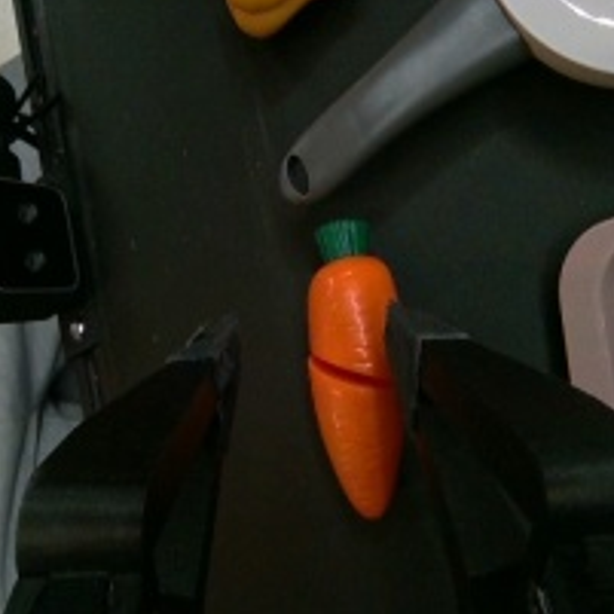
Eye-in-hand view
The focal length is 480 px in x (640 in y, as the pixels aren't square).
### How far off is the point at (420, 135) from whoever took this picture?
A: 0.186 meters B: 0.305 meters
A: 0.186 meters

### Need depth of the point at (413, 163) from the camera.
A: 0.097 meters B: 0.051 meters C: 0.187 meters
C: 0.187 meters

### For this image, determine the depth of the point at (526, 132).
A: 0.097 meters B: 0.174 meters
B: 0.174 meters

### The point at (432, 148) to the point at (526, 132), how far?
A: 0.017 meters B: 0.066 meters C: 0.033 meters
C: 0.033 meters

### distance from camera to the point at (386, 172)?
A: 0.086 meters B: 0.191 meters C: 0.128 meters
B: 0.191 meters

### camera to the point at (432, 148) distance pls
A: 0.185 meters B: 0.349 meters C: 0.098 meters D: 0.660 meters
A: 0.185 meters

